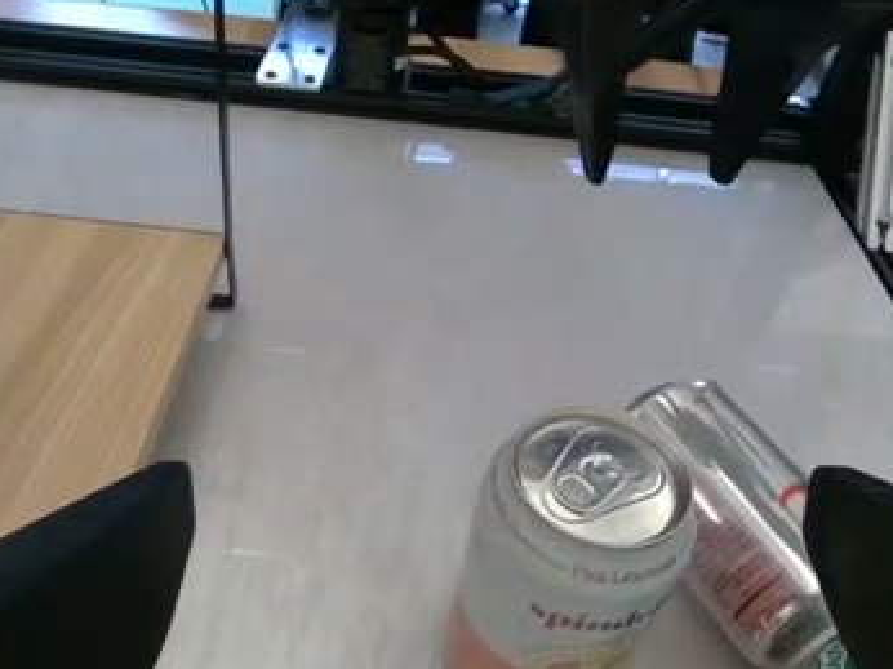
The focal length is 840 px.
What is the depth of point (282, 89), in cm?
62.4
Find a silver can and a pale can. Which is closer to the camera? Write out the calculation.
Silver can: pixel (752, 579), depth ≈ 30.4 cm
Pale can: pixel (584, 528), depth ≈ 23.0 cm
Compare the depths: 23.0 < 30.4
Closer: pale can
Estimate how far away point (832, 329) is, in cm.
49.8
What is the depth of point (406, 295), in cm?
48.6
